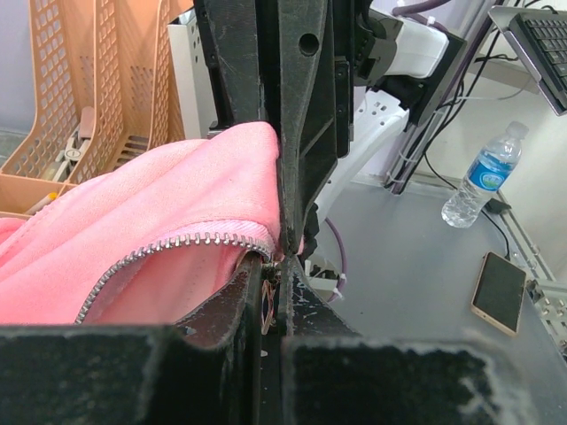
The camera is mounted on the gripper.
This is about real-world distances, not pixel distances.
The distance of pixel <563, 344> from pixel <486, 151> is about 33.6 cm.
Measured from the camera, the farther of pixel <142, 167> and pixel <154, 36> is pixel <154, 36>.
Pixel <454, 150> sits 95.9 cm from the camera.
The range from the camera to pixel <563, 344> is 58.8 cm.
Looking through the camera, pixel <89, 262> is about 13.8 cm away.
